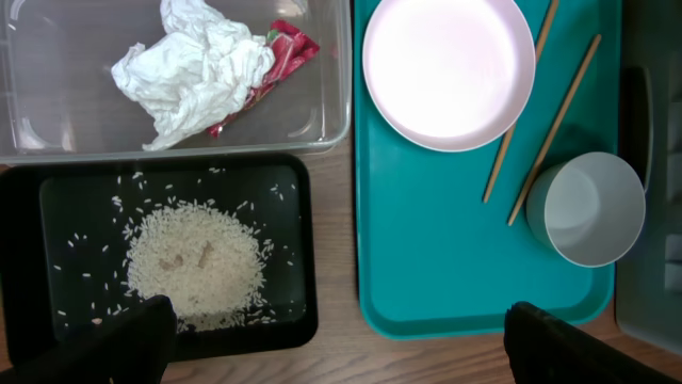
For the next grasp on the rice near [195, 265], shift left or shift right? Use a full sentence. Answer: Relative to the gripper, the rice near [195, 265] is on the left.
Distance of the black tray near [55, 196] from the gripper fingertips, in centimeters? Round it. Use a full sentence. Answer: The distance from the fingertips to the black tray near [55, 196] is 36cm.
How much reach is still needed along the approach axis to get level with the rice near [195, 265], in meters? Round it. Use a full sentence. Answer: For the fingertips to be even with the rice near [195, 265], the arm must advance 0.21m.
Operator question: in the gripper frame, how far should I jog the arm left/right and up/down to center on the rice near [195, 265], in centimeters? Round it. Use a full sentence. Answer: The in-plane displacement from the gripper axis to the rice near [195, 265] amounts to 15cm left and 15cm down.
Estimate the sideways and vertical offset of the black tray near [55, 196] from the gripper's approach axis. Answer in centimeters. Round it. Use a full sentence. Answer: To center the black tray near [55, 196] on the tool axis, the gripper moves 28cm left and 8cm down.
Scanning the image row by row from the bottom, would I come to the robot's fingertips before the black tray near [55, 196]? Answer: Yes.
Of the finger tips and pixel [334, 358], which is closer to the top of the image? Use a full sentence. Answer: The finger tips are nearer the top of the image than pixel [334, 358].
